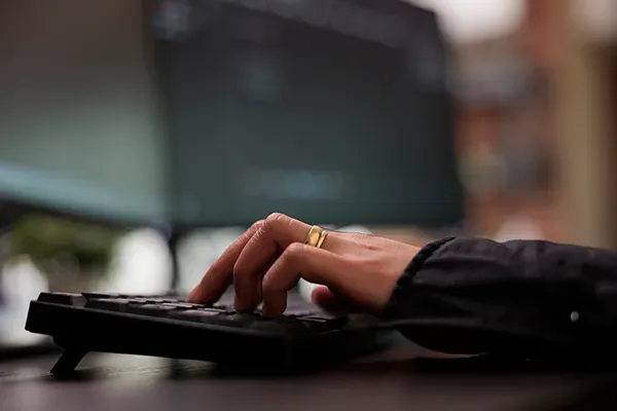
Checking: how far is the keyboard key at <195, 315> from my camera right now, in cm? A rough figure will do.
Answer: 77
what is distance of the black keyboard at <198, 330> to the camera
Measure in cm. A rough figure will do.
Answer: 76
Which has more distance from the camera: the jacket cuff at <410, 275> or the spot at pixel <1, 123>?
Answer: spot at pixel <1, 123>
